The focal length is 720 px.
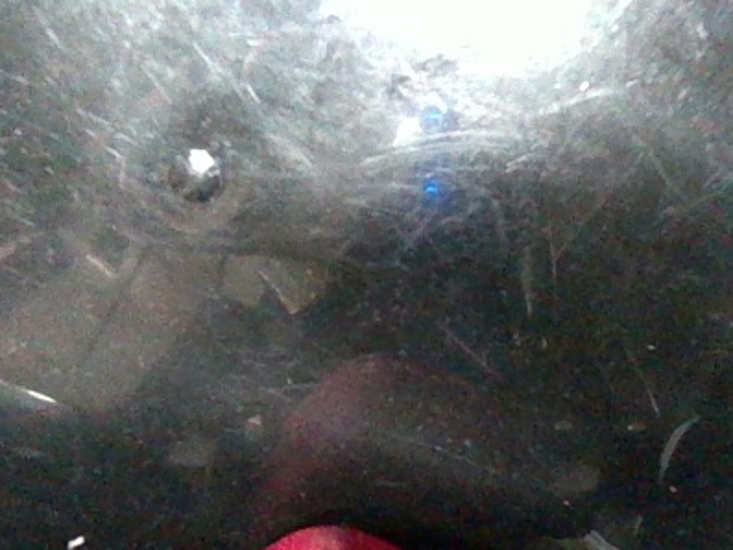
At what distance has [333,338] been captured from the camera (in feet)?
0.43

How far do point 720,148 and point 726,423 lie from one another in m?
0.05

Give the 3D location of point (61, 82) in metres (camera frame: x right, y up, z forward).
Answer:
(-0.052, 0.033, 0.125)

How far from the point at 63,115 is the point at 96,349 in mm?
44

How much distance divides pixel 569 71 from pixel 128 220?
8.0 cm

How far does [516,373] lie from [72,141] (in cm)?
8.9

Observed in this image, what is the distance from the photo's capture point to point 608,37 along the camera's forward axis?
11.2 centimetres

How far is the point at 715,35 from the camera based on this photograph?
0.11 m

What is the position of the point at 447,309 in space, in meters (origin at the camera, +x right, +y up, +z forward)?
(0.015, -0.006, 0.128)

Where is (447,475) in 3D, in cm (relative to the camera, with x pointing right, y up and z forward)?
(1.6, -3.9, 13.7)

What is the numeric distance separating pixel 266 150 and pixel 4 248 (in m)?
0.05

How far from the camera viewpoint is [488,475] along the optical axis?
13.6cm

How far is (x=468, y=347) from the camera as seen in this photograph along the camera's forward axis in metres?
0.13

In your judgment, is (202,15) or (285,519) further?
(285,519)

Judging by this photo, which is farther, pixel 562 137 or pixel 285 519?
pixel 285 519

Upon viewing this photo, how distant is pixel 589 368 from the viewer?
12.7 cm

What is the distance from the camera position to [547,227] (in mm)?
121

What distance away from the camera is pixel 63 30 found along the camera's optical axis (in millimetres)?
123

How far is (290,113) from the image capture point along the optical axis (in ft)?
0.40

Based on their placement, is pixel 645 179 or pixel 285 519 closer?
pixel 645 179

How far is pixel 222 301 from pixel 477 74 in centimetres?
6.0
